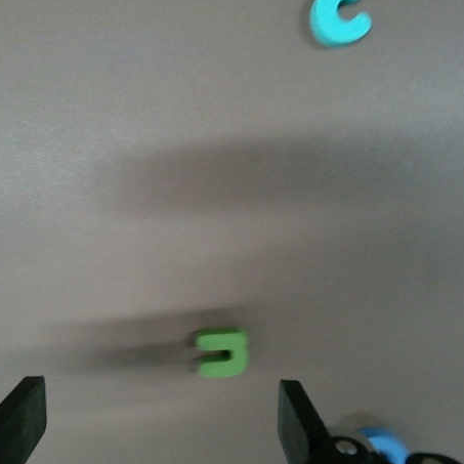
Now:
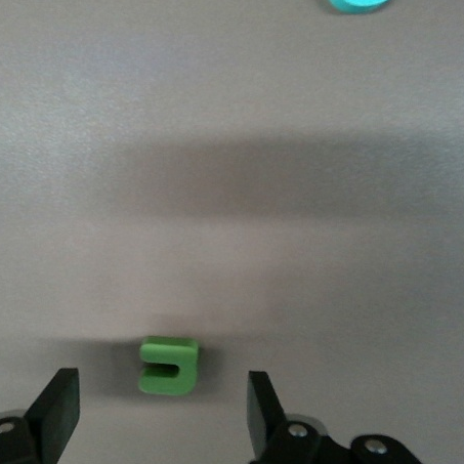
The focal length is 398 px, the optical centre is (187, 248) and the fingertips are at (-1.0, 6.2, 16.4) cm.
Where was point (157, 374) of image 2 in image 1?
[211, 360]
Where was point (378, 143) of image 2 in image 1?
[370, 144]
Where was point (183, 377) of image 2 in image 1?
[236, 359]
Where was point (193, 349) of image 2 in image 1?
[242, 335]
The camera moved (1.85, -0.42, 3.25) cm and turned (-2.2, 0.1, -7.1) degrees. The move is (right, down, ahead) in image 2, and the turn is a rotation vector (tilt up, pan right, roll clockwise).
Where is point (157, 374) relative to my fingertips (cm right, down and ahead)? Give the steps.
Same point in image 1: (211, 360)
Lens distortion: small
Without the rotation = (211, 360) rotated by (2.2, -0.1, 7.1) degrees = (197, 346)
Disparity in x = 197 - 157 = 40 px
Pixels from centre = 197 - 187 = 10 px
Depth = (focal length × move right - pixels from centre × move ahead) / disparity = (398 × 1.85 - 10 × 3.25) / 40 = (736.3 - 32.5) / 40 = 703.8 / 40 = 17.6 cm
Right of the camera = (x - centre x) × depth / focal length = (157 - 187) × 17.6 / 398 = -1.3 cm
Down from the camera = (y - centre y) × depth / focal length = (374 - 248) × 17.6 / 398 = 5.6 cm
From the fingertips = (right, down, depth) - fingertips = (-1.3, 5.6, 17.6) - (-1.0, 6.2, 16.4) = (-0.3, -0.6, 1.2) cm
If I closed now, would that point be between the fingertips? maybe
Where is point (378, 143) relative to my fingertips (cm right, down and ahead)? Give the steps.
Same point in image 1: (370, 144)
Lens distortion: small
Without the rotation = (370, 144) rotated by (2.2, -0.1, 7.1) degrees = (383, 151)
Disparity in y = 151 - 143 = 8 px, too small to triangulate
Depth ≈ 15.2 cm
Right of the camera = (x - centre x) × depth / focal length = (378 - 187) × 15.2 / 398 = 7.3 cm
Down from the camera = (y - centre y) × depth / focal length = (143 - 248) × 15.2 / 398 = -4.0 cm
From the fingertips = (right, down, depth) - fingertips = (7.3, -4.0, 15.2) - (-1.0, 6.2, 16.4) = (8.3, -10.2, -1.2) cm
If I closed now, would that point be between the fingertips? no
